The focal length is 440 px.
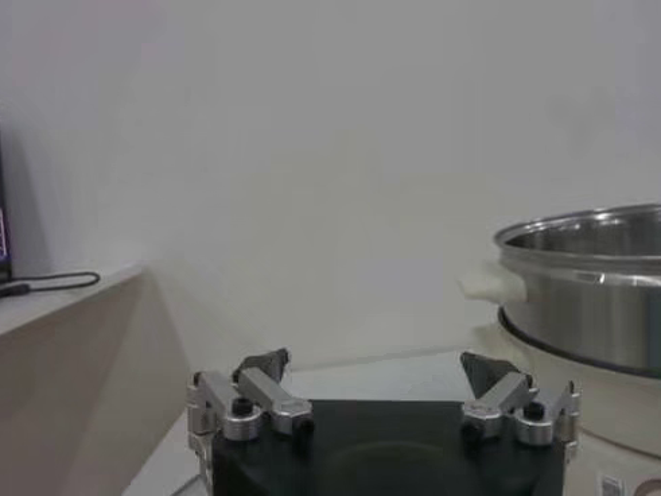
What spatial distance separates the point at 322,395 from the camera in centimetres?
61.9

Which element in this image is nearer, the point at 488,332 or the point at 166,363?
the point at 488,332

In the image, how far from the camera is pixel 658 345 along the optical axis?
0.246 meters

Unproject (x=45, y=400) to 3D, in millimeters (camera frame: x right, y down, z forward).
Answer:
(-475, 255, 764)

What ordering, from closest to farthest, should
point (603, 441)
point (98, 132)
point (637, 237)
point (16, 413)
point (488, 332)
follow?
point (603, 441)
point (488, 332)
point (637, 237)
point (98, 132)
point (16, 413)

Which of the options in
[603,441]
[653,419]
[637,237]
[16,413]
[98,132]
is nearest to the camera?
[653,419]

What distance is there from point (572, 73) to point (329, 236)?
0.430 m

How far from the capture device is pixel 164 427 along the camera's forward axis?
75.8 cm

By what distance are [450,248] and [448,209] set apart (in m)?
0.060

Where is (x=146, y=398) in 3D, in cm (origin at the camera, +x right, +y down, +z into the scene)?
(-30.4, 24.8, 75.0)

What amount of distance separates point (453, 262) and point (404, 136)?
0.203 metres

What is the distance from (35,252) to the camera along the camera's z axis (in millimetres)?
724

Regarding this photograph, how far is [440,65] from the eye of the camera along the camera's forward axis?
2.086 feet

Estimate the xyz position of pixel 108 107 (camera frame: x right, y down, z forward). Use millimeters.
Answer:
(-332, -211, 685)

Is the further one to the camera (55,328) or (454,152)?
(55,328)

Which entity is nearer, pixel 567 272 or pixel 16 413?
pixel 567 272

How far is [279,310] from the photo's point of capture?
2.316 ft

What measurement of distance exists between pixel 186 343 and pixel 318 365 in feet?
0.709

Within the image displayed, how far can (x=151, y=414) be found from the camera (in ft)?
2.475

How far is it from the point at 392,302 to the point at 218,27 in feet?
1.585

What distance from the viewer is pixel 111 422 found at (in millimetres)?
762

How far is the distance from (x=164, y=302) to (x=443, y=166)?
1.587ft

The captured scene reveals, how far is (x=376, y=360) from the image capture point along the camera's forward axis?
696mm
